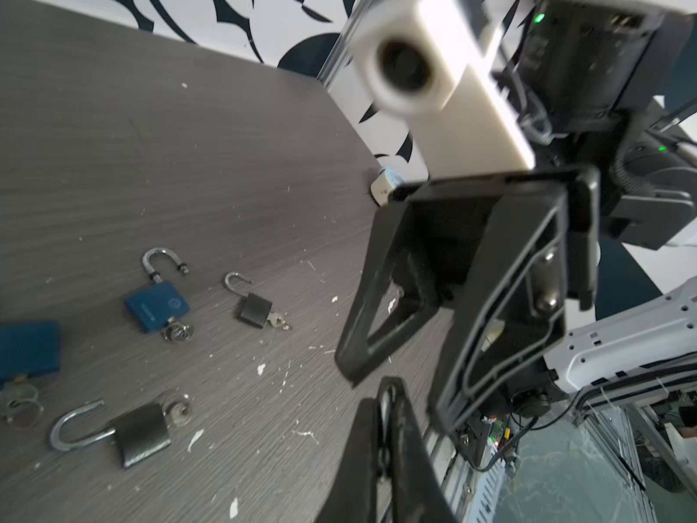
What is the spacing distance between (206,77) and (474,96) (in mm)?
559

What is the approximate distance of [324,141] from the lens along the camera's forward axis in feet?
2.099

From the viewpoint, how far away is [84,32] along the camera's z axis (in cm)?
42.2

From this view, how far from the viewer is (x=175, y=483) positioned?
9.75 inches

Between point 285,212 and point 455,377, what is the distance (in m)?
0.400

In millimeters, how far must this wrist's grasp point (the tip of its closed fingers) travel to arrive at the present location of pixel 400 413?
13

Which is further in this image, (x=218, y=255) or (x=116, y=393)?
(x=218, y=255)

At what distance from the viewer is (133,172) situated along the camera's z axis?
0.358m

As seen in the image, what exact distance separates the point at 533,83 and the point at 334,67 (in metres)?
0.778

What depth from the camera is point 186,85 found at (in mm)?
482

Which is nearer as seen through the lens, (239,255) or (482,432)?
(239,255)

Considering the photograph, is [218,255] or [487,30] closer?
[487,30]

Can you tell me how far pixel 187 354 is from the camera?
0.971 feet

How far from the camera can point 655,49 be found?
0.124 metres

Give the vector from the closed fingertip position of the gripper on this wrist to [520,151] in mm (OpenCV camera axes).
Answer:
(63, -91, 21)

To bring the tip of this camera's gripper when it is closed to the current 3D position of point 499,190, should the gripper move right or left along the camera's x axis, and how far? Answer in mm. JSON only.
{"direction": "right", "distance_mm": 53}

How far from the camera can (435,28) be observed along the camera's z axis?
0.082 m

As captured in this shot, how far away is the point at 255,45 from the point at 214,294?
0.570 m

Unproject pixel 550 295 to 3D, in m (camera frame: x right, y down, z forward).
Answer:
(0.087, 0.014, 0.117)

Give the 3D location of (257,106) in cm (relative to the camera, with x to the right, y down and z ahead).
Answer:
(-16.7, -27.2, 56.2)

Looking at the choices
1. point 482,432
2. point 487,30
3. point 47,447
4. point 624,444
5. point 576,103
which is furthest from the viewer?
point 624,444

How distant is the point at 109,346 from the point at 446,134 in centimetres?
30.3

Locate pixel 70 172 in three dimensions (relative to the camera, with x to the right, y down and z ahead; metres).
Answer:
(-0.272, -0.083, 0.321)

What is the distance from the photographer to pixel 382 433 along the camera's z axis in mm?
82

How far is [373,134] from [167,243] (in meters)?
0.617

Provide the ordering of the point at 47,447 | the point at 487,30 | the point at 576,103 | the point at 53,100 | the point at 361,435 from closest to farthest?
the point at 361,435 → the point at 487,30 → the point at 576,103 → the point at 47,447 → the point at 53,100

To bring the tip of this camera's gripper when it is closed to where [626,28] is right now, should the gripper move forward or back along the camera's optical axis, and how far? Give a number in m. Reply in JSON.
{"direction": "forward", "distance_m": 0.020}
